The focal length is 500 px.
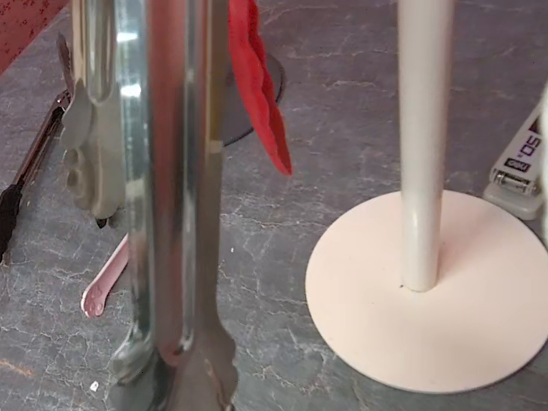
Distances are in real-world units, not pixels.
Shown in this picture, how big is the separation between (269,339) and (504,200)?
0.172 metres

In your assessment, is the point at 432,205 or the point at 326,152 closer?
the point at 432,205

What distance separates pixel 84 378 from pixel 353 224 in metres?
0.230

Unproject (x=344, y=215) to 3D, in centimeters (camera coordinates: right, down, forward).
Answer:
(4.6, 0.8, 40.4)

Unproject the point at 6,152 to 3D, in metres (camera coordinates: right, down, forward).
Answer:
(-0.328, -0.064, 0.566)

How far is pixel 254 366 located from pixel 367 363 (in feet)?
0.232

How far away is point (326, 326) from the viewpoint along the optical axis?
1.159 ft

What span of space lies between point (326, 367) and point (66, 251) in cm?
25.6

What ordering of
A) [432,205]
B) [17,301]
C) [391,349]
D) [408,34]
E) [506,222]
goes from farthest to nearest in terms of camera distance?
[17,301] > [506,222] > [391,349] > [432,205] > [408,34]

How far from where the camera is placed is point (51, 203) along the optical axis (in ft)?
1.613

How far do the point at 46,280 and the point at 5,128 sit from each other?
0.890ft

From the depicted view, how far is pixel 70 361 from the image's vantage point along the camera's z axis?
14.75 inches

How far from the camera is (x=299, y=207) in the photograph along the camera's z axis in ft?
1.386

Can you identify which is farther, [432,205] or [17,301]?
[17,301]

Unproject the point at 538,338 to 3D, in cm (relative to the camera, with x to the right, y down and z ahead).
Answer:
(13.9, 7.1, 32.8)

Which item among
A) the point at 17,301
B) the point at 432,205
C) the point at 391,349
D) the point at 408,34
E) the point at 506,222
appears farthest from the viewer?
the point at 17,301

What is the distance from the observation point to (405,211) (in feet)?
0.987

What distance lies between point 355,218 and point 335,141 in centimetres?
8.3

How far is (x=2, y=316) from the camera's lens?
415 millimetres

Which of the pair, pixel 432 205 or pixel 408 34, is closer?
pixel 408 34

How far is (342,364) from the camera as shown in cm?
34.0

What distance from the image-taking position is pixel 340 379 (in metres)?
0.335

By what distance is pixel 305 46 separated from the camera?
54.5 cm
